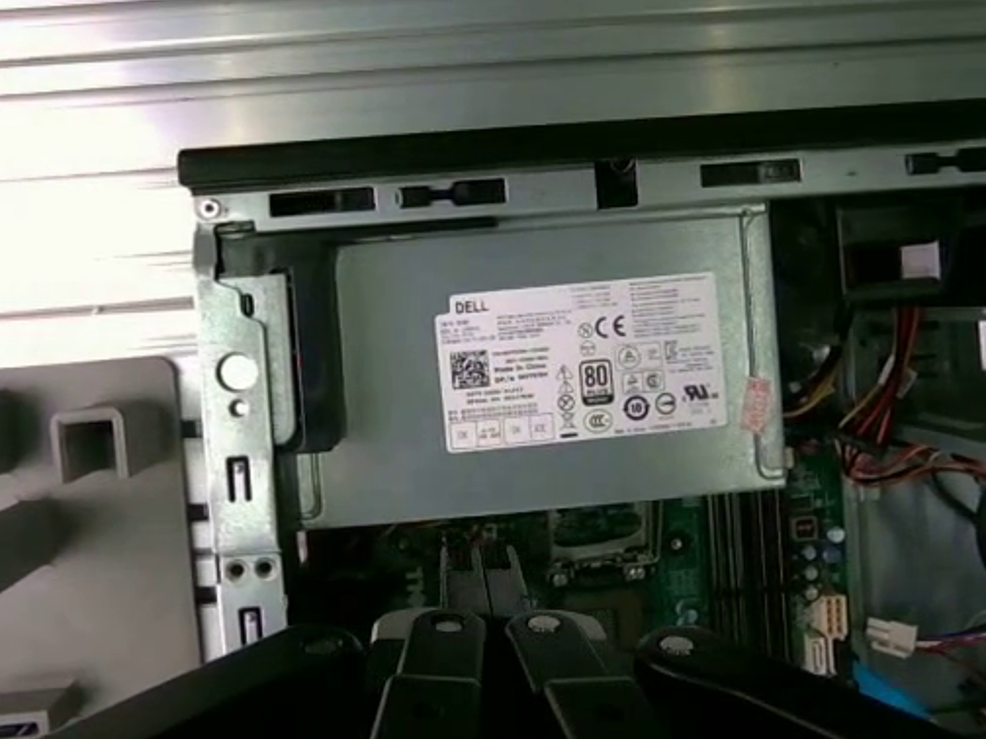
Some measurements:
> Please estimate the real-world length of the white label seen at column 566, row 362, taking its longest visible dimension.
7.7 cm.
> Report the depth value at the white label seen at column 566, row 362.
21.2 cm.
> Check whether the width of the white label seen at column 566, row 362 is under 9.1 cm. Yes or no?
Yes.
